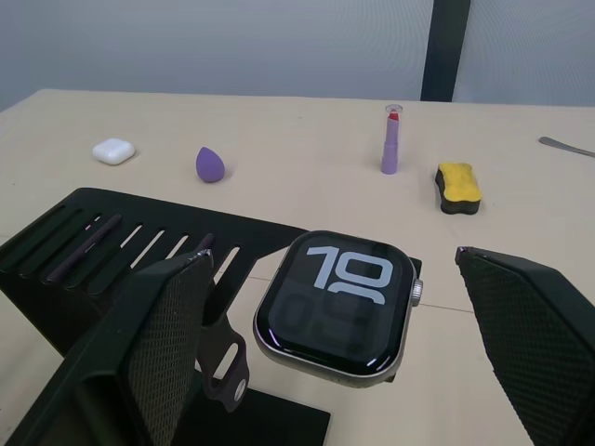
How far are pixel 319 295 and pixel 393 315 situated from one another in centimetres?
2.0

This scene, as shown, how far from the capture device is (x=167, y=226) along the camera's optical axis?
0.130 m

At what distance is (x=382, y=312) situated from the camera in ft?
0.302

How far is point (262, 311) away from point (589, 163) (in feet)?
1.661

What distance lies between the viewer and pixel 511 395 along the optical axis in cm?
7.8

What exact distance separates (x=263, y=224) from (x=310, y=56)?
26.12 inches

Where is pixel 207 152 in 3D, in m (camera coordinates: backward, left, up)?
(-0.447, 0.107, 0.085)

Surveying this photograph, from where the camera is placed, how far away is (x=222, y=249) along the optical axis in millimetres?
124

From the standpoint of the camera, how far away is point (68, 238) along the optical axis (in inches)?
5.41

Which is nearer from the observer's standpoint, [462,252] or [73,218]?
[462,252]

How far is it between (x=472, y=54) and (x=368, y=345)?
732 millimetres

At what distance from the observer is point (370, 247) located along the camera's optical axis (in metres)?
0.109

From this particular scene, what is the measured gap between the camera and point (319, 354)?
3.38 inches

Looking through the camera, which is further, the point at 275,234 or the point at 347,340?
the point at 275,234

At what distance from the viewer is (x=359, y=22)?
65.5 centimetres

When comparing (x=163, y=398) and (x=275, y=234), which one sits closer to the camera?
(x=163, y=398)

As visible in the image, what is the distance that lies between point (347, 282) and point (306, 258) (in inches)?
0.56

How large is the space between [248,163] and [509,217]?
315mm

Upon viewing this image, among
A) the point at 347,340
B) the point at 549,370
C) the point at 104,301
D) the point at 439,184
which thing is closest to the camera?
the point at 549,370

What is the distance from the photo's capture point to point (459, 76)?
0.688m

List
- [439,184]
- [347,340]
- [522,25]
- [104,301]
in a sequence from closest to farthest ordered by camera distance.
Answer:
[347,340] < [104,301] < [439,184] < [522,25]

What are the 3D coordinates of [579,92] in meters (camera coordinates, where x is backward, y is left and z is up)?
(-0.648, -0.514, 0.235)

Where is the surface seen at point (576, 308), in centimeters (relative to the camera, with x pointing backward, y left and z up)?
(-6.5, -5.1, -1.5)
